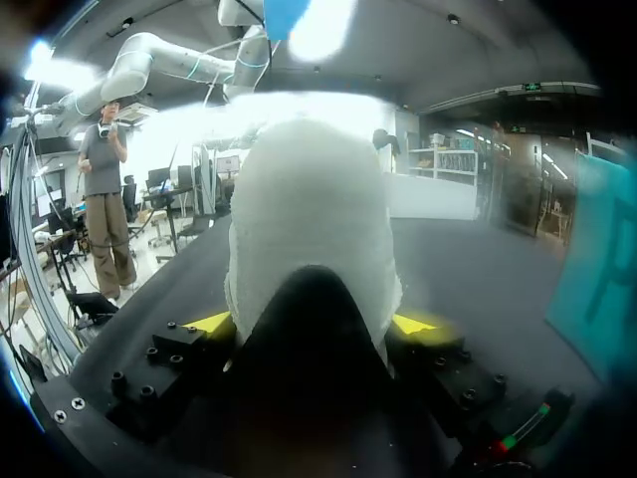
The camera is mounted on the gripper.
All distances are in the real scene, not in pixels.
Q1. I'd like to know the distance between point (420, 347) and point (214, 218).
A1. 206.8 centimeters.

Q2. Looking at this photo, what's the depth of point (214, 218)?
A2. 186.9 centimeters.

Q3. Which is closest to the camera between point (454, 362) and point (463, 114)?
A3. Point (454, 362).

Q4. How far away from the viewer does point (420, 347) sit?
A4. 6.9 centimeters.

Q5. Compute the depth of point (414, 239) in camera coordinates.
A5. 30.8 centimeters.

Q6. Work out whether point (342, 252) or point (451, 175) is the more distant one.
A6. Point (451, 175).

Q7. what is distance between point (342, 252) and point (454, 362)
A7. 6.3 centimeters.

